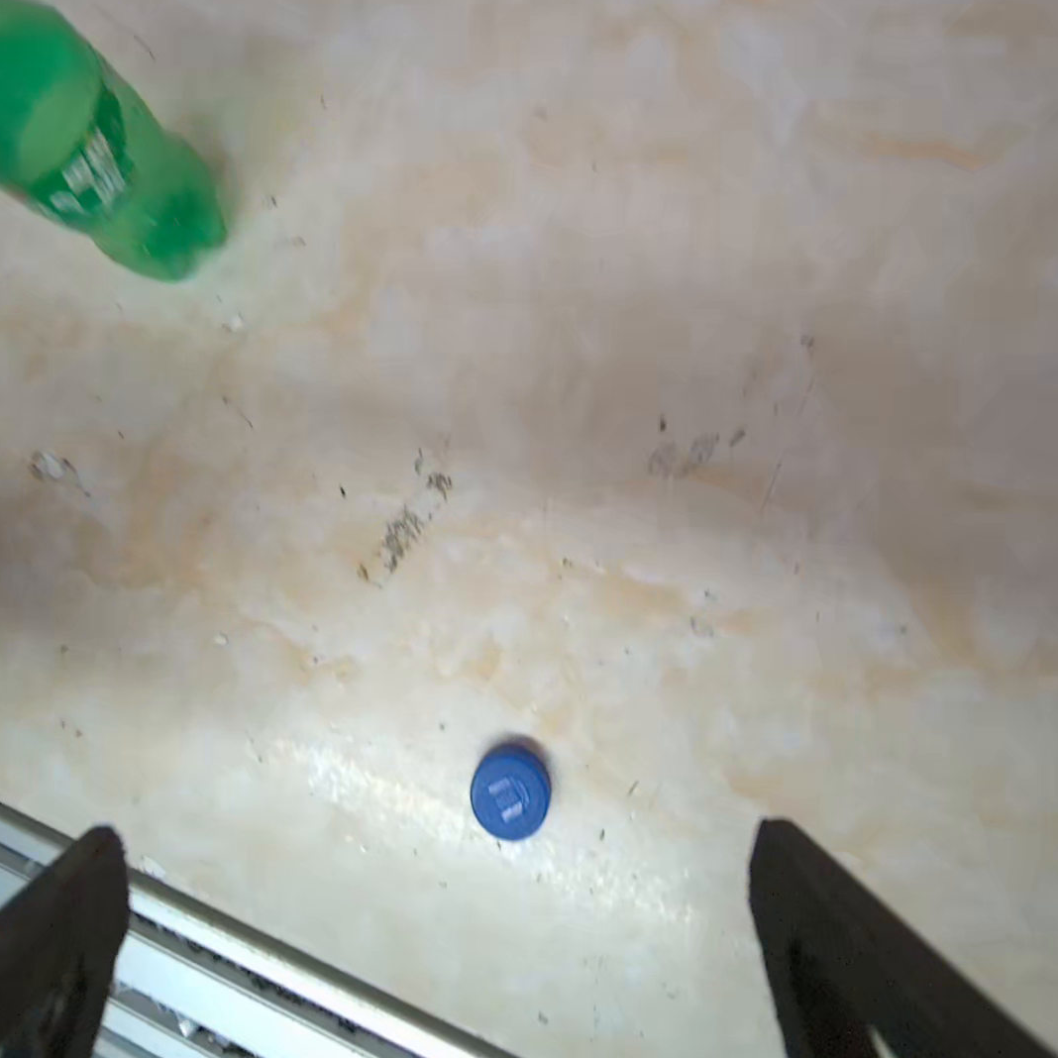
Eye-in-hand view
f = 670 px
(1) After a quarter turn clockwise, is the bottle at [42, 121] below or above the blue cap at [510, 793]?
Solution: above
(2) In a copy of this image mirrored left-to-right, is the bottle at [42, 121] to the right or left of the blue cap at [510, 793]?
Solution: right
